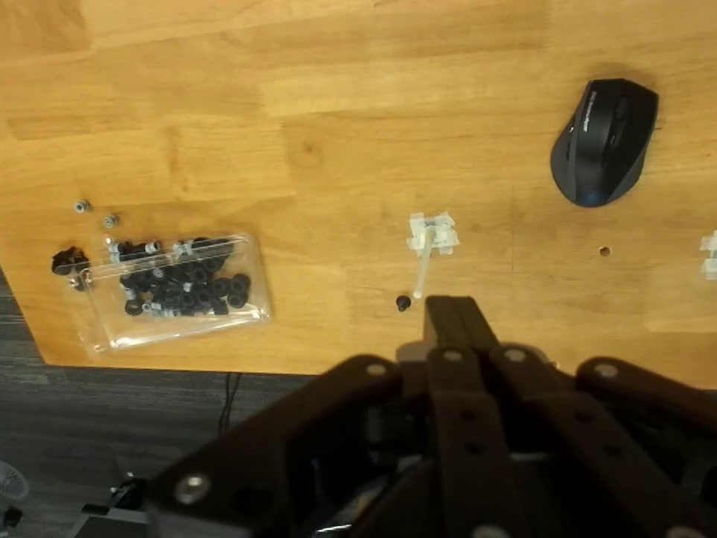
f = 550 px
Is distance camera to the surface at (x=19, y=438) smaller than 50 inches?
No.
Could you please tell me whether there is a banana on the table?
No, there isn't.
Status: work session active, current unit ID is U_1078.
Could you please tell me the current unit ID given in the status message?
The current unit ID is U_1078.
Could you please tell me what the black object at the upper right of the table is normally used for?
Controlling a computer cursor
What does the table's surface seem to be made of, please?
Wood
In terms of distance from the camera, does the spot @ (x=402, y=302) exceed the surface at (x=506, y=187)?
Yes.
